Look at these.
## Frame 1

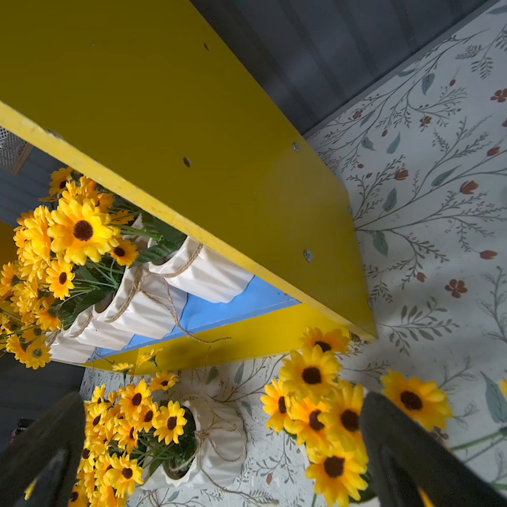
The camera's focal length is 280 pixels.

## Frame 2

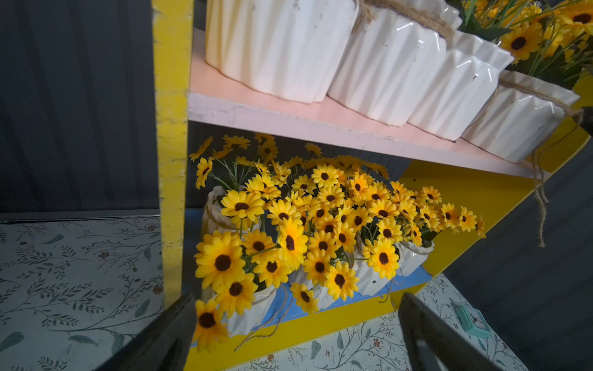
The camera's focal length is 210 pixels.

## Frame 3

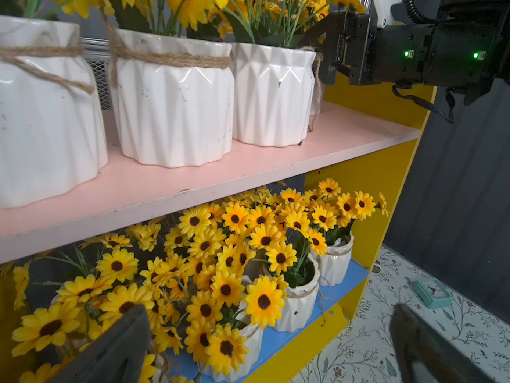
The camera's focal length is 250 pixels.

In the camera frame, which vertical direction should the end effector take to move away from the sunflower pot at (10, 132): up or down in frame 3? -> Down
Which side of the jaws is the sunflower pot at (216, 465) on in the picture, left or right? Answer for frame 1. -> Left
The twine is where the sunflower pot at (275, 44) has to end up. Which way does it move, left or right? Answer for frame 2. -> Right
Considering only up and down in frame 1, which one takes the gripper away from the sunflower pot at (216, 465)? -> Up
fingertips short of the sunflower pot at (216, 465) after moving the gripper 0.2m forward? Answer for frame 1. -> No
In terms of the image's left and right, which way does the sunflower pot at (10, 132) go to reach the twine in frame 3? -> Right
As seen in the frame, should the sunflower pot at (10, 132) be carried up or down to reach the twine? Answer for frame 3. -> Up
